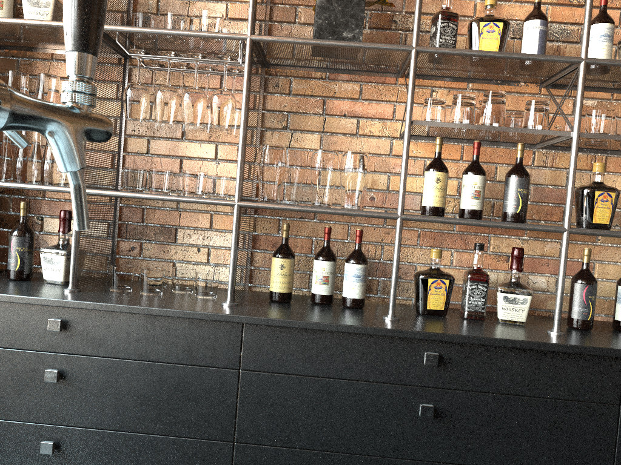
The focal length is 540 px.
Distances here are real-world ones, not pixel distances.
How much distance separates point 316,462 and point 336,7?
1.54 meters

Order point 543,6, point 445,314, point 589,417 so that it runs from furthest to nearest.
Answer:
point 543,6 → point 445,314 → point 589,417

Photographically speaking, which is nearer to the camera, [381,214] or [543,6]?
[381,214]

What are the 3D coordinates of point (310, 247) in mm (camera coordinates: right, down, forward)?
(-1, 64, 2228)

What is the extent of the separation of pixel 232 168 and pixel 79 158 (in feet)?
6.15

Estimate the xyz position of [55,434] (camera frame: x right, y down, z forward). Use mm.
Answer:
(-850, 674, 1793)

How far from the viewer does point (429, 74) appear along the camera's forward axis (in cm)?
215

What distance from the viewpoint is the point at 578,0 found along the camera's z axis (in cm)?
214

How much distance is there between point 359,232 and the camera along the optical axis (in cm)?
201

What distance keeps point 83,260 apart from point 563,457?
1829 mm

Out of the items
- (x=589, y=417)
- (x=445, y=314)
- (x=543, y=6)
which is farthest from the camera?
(x=543, y=6)

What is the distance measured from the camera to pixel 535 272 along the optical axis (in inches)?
86.4

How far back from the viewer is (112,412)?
1782mm

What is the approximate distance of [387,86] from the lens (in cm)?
218

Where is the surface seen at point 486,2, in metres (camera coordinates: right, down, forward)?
(0.64, -0.84, 1.95)

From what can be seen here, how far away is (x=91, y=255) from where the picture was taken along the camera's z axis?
227cm

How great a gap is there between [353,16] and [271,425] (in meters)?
1.42

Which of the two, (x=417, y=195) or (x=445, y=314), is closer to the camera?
(x=445, y=314)

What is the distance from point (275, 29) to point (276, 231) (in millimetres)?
827

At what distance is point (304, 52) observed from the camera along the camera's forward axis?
7.19ft

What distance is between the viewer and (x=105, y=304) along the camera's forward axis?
1733 mm

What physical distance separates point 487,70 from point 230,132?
1.06 m

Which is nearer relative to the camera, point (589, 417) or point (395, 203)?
point (589, 417)
